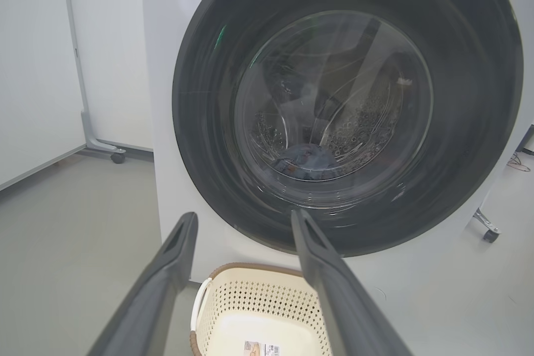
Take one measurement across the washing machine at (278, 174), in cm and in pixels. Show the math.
Physical size ≈ 54.2 cm
Edge pixels: (156, 174), (499, 174)
Apparent size = 499 - 156 = 343 px
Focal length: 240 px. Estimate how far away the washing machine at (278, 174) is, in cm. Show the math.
Distance from the camera = focal length · physical size / apparent size = 240 · 54.2 / 343 = 37.9 cm
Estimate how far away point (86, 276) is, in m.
0.57
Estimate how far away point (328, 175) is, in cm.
42.0
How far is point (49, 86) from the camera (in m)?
0.79
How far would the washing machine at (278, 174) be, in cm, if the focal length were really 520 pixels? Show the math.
Distance from the camera = focal length · physical size / apparent size = 520 · 54.2 / 343 = 82.2 cm
